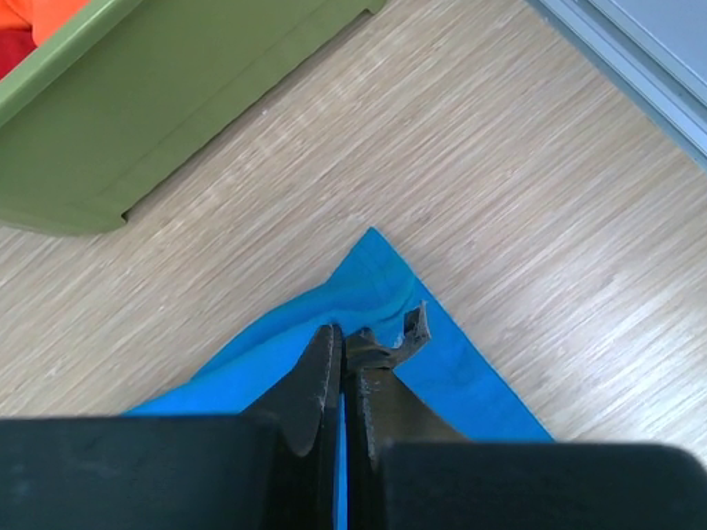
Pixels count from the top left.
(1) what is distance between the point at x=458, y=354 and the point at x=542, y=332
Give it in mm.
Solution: ~52 millimetres
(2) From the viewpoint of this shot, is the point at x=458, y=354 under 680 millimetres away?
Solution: Yes
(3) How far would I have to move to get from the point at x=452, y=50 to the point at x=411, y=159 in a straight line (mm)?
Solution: ~81 millimetres
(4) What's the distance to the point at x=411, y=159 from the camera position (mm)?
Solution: ~361 millimetres
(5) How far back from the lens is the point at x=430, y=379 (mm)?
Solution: ~326 millimetres
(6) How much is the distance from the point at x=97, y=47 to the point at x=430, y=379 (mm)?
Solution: ~248 millimetres
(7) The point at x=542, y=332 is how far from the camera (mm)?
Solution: ~322 millimetres
